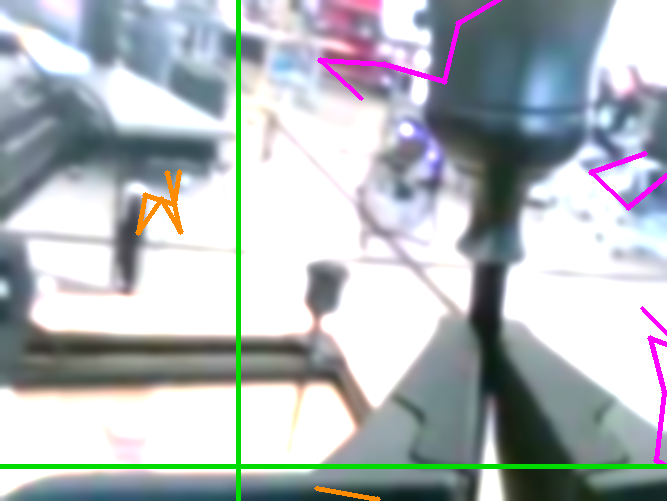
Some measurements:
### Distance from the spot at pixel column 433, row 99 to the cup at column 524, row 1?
Somewhere around 0.02 m.

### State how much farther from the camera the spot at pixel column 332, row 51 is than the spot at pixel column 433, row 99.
Around 5.03 m deeper.

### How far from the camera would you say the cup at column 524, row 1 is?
The depth is 0.08 m.

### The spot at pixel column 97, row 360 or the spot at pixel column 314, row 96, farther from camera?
The spot at pixel column 314, row 96 is the more distant one.

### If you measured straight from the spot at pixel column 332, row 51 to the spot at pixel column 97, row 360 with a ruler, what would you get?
Around 4.80 m, point to point.

